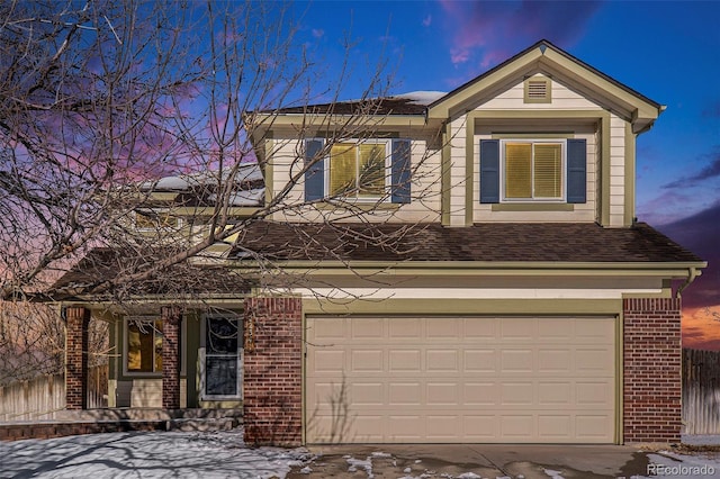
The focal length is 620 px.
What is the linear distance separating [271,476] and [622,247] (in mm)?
7653

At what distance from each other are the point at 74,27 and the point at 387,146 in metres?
7.08

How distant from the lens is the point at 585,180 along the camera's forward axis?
13406 mm

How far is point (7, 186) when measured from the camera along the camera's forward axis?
26.6 feet

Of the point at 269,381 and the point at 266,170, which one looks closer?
the point at 269,381

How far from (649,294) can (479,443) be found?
419 centimetres

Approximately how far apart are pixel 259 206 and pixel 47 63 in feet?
20.1

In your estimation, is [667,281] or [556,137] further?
[556,137]

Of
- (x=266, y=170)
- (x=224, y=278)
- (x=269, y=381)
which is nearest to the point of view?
(x=224, y=278)

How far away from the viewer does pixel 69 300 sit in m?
14.5

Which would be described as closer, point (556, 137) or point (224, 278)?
point (224, 278)

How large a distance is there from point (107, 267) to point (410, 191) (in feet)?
22.5

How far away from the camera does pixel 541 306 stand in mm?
11617

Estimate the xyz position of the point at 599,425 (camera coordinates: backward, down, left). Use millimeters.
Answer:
(-11570, 3458, -4440)

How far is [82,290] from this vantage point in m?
7.59

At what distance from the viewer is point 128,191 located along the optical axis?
7.50 meters

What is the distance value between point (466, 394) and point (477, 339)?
41.0 inches

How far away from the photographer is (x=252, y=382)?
37.1ft

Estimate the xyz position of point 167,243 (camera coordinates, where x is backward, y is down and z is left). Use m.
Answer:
(-8.01, 0.05, 2.48)

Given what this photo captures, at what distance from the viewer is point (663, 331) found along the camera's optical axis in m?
11.5

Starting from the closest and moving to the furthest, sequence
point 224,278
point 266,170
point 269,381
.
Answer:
1. point 224,278
2. point 269,381
3. point 266,170

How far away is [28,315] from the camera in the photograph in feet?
27.9

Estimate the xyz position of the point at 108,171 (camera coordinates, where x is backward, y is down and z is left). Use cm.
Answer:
(-702, -77, 283)
